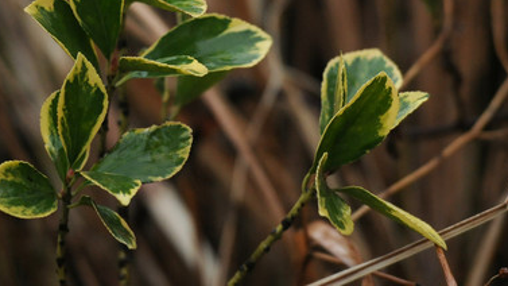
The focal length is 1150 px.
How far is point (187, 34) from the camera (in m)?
0.442
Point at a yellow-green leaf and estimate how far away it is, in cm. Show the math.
Location: (213, 42)
Edge pixels: (143, 51), (270, 42)
Span in pixels = √((270 - 143)² + (51 - 42)²) = 127 px
Physical span ≈ 4.9 cm
Distance from the camera = focal length · physical span / span in pixels = 1150 · 4.9 / 127 = 44.4 cm
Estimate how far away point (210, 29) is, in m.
0.442
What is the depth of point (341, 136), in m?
0.417
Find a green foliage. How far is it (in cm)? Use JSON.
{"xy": [100, 30], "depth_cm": 41.5}
